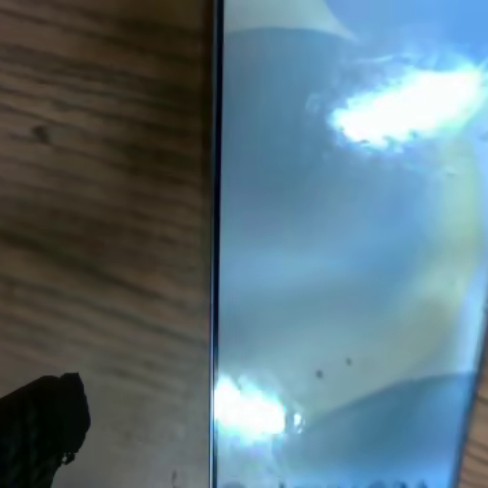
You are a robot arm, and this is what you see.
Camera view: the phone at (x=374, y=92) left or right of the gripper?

right

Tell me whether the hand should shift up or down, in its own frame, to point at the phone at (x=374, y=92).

up

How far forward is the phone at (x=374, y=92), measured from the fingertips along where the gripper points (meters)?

0.042

